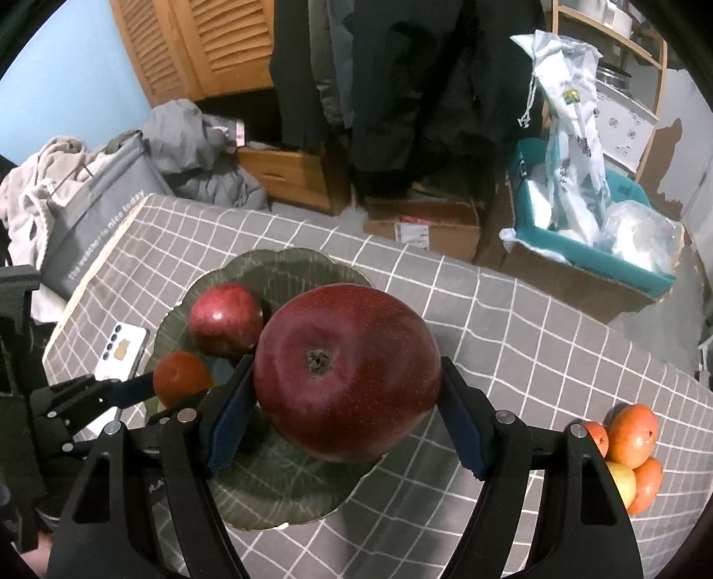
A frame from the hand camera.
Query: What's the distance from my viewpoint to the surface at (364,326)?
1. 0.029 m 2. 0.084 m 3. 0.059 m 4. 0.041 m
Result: 2
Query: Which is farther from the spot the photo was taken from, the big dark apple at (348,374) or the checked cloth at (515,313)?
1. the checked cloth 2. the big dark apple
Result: 1
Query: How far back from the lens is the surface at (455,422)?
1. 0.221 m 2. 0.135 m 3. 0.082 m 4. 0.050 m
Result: 3
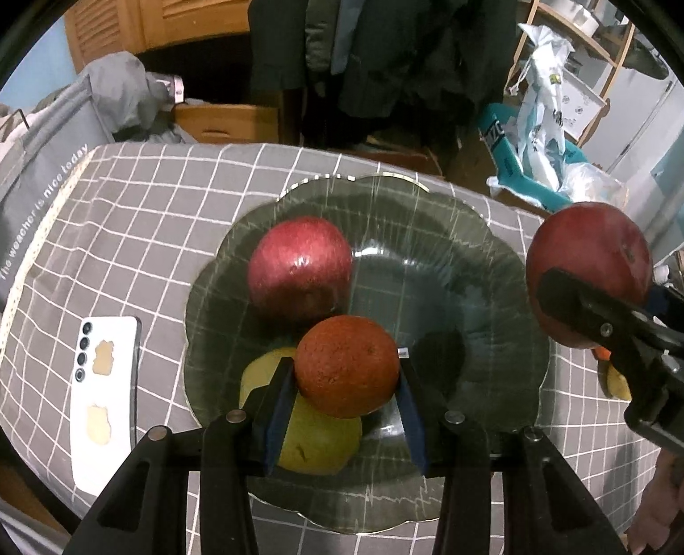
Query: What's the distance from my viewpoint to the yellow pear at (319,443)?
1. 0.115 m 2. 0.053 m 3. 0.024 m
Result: 1
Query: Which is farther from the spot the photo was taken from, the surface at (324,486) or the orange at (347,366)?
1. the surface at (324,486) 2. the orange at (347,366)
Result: 1
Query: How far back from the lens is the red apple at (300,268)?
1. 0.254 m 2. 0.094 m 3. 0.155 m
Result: 3
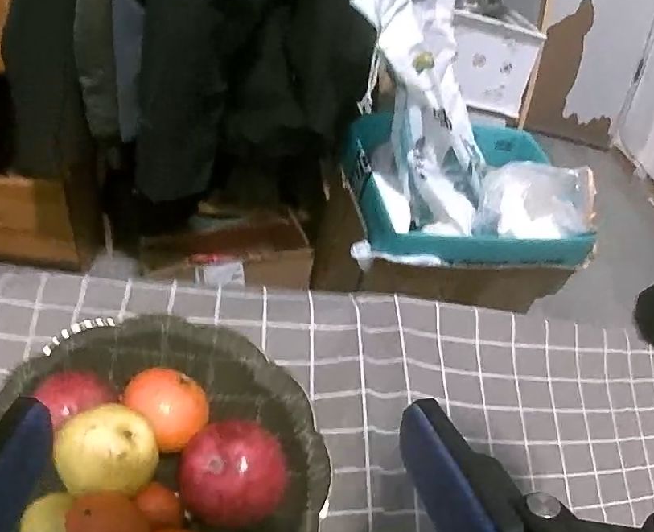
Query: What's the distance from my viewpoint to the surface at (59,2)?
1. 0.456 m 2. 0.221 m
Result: 1
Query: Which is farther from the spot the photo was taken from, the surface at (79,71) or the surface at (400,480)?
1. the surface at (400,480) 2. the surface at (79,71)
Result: 2
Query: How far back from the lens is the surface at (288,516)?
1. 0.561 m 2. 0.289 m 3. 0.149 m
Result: 2
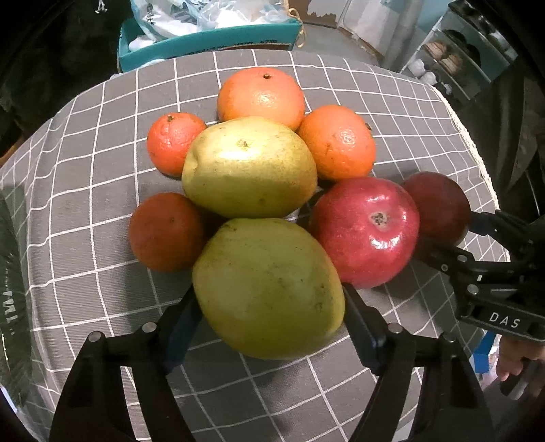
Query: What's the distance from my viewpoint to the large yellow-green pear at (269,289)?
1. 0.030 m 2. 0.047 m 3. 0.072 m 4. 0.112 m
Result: 3
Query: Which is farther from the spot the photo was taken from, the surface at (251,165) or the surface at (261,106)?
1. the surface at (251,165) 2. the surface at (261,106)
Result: 2
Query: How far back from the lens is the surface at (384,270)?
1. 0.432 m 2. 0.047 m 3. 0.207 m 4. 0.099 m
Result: 4
